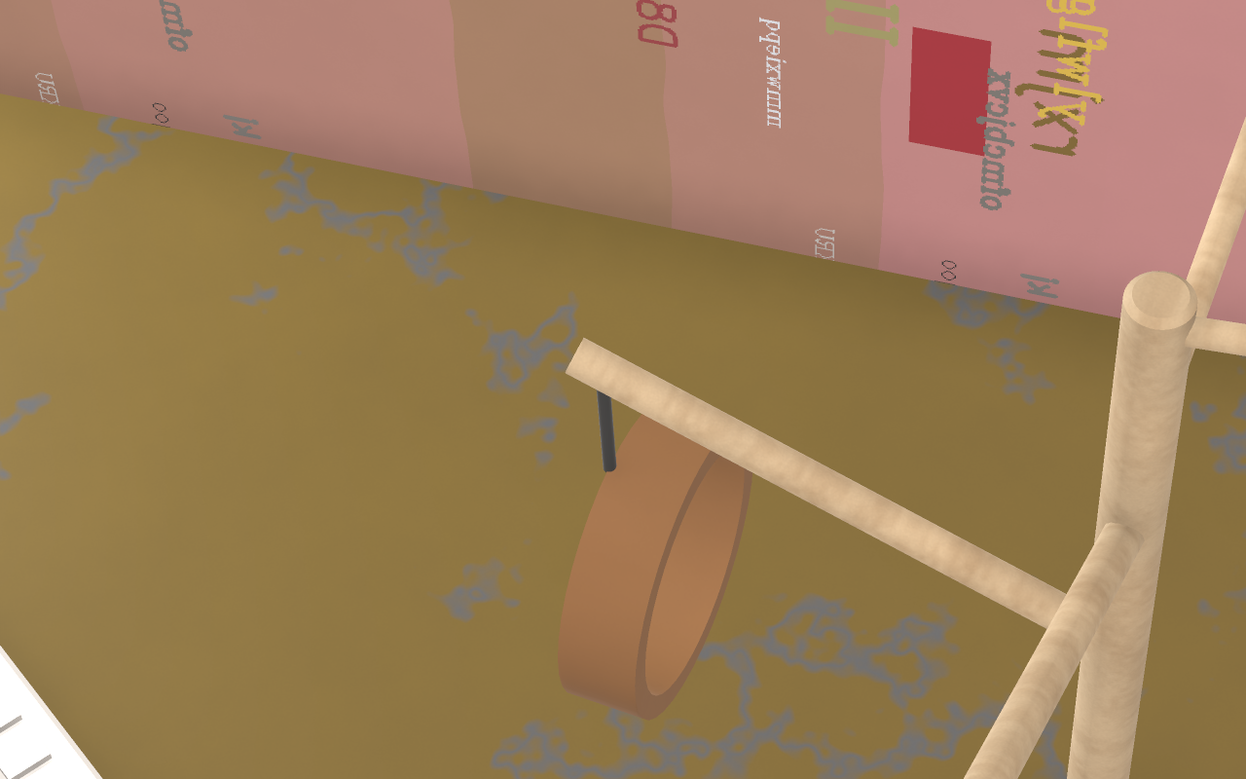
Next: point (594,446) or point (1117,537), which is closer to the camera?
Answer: Point (1117,537)
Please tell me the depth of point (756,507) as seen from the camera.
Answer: Approximately 1.24m
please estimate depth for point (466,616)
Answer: Approximately 1.22m
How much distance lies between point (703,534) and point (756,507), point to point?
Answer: Approximately 0.16m
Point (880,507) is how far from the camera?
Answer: Approximately 0.96m
